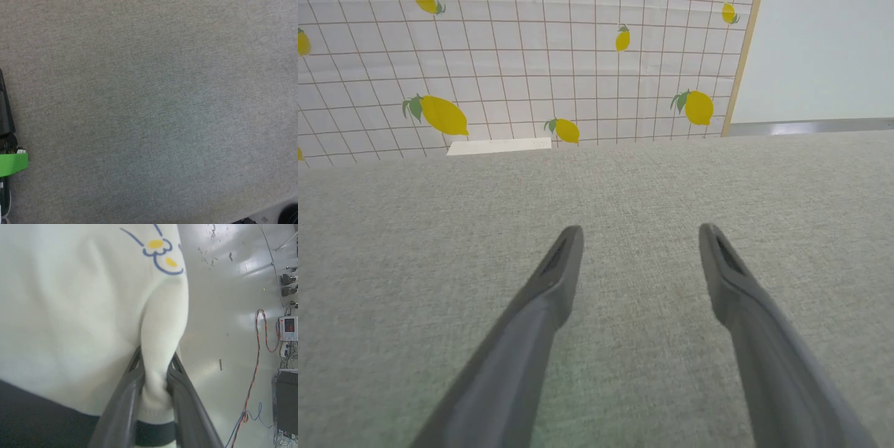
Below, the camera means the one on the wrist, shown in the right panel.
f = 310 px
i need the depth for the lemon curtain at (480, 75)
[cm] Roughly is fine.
about 64 cm
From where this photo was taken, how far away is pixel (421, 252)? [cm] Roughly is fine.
about 18 cm
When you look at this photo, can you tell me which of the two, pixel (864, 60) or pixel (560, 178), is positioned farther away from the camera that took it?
pixel (864, 60)
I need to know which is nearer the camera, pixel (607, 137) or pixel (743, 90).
pixel (607, 137)
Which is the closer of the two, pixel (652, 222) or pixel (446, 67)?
pixel (652, 222)
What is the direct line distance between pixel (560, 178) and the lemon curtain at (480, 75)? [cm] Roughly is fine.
about 52 cm
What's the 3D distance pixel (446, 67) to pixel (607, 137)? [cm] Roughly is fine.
about 37 cm
